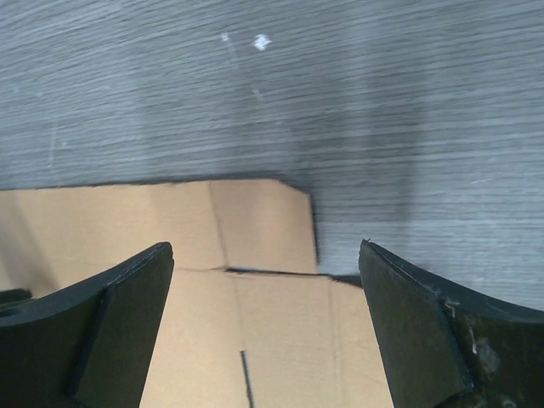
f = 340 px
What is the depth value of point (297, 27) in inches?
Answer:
Point (297, 27) lies at roughly 6.1 inches from the camera.
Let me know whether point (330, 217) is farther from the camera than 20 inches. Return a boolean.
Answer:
False
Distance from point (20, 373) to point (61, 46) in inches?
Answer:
distance from point (61, 46) to point (20, 373) is roughly 8.1 inches
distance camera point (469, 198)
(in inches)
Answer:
The distance from the camera to point (469, 198) is 6.1 inches.
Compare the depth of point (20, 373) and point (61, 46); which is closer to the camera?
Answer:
From the camera's viewpoint, the closer of point (20, 373) and point (61, 46) is point (20, 373).
